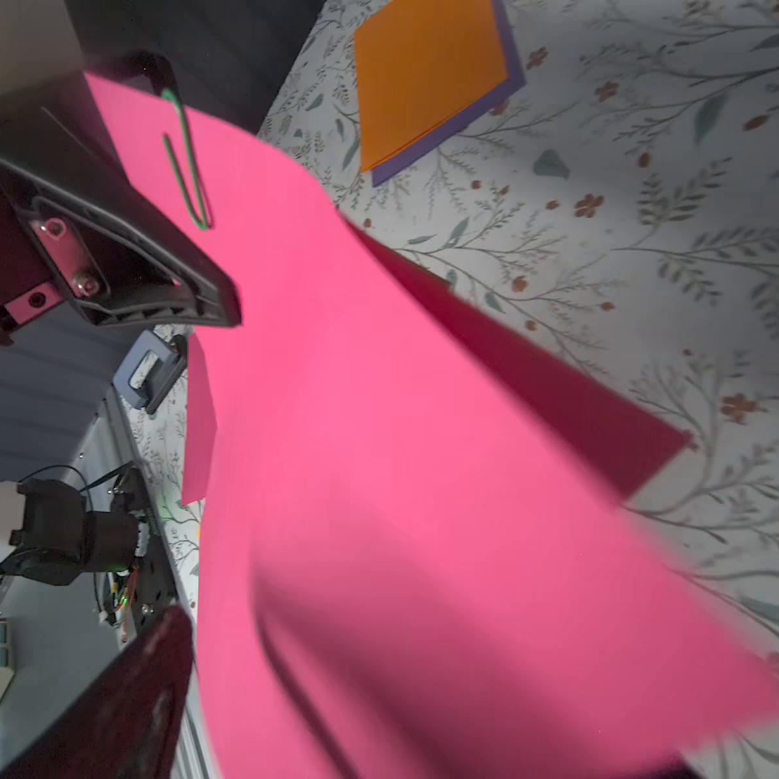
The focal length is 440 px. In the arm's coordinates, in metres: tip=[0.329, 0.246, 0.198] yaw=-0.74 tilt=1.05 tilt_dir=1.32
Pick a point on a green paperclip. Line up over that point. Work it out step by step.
Green paperclip: pixel (187, 160)
Going straight down, the gripper lands at: (578, 606)
Error right in the image ≈ -0.015 m
Error up in the image ≈ 0.098 m
Image right, in the arm's axes = (cos(yaw), sin(yaw)) = (cos(-0.74), sin(-0.74)) = (0.738, -0.674)
Image up, in the arm's axes = (-sin(yaw), cos(yaw)) = (0.674, 0.738)
Move = error right · image right + error up · image up = -0.015 · (0.738, -0.674) + 0.098 · (0.674, 0.738) = (0.055, 0.082) m
Target = tip + move = (0.329, 0.246) + (0.055, 0.082) = (0.384, 0.328) m
Distance to move = √(0.055² + 0.082²) = 0.099 m
Lined up already (within 0.02 m)? 0.099 ≥ 0.02, so no
